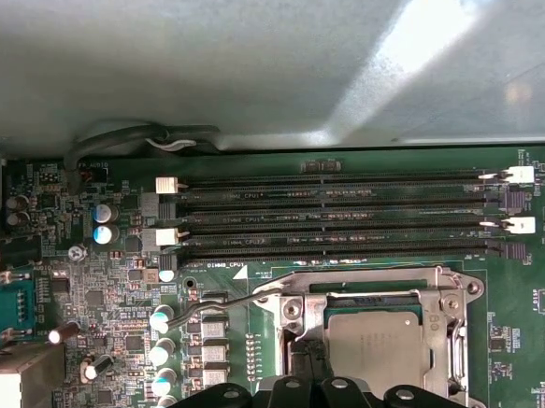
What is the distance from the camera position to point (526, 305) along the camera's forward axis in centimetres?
16.4

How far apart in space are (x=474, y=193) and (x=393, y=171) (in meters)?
0.037

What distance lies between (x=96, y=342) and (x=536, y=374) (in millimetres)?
198

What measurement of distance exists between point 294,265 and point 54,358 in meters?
0.110

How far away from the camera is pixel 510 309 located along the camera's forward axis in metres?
0.164

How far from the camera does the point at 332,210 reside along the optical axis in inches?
6.37

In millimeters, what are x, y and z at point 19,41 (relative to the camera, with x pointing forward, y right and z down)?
(62, -43, -27)

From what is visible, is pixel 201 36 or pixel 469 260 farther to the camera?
pixel 469 260

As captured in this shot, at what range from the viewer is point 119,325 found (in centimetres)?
16.6

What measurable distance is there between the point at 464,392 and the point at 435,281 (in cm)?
5.0

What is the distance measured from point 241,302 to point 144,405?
0.064 metres

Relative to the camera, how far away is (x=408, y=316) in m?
0.156

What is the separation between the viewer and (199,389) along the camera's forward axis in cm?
16.4

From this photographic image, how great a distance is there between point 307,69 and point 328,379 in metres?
0.095

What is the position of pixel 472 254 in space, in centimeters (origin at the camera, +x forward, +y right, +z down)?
(16.2, 8.9, 2.2)

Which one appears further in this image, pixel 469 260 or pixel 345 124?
pixel 469 260

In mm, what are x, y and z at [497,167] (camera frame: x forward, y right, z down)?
(162, 100, -16)

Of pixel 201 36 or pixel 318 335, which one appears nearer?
pixel 201 36

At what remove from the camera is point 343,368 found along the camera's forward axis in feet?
0.514

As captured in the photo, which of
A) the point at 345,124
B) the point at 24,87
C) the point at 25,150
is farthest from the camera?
the point at 25,150

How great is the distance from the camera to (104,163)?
0.164 m

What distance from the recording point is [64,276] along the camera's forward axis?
0.165 metres

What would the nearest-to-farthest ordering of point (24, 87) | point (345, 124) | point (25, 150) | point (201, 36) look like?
point (201, 36) < point (24, 87) < point (345, 124) < point (25, 150)
